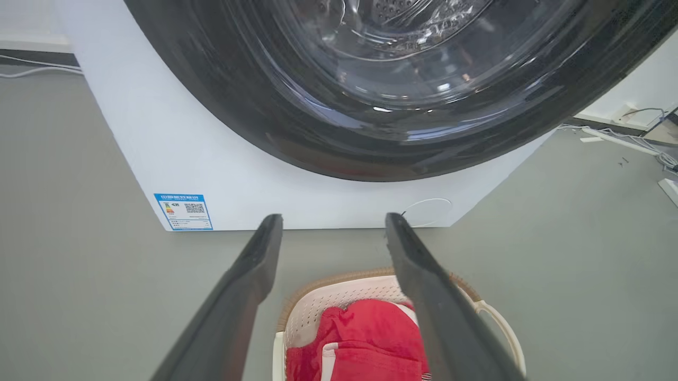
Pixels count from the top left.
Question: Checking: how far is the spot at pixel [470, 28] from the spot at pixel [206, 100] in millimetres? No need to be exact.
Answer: Roughly 261mm.

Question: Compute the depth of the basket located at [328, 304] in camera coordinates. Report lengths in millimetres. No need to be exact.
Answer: 352mm.

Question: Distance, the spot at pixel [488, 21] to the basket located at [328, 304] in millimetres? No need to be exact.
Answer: ~380mm

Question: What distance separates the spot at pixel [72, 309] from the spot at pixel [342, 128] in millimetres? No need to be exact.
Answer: Estimated: 450mm.

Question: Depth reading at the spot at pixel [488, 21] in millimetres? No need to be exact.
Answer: Approximately 246mm.

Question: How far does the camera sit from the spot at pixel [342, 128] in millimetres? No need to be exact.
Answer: Its depth is about 272mm.

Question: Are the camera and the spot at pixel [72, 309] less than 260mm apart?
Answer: Nope.

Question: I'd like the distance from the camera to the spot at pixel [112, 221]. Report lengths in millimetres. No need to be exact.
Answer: The spot at pixel [112, 221] sits about 416mm away.

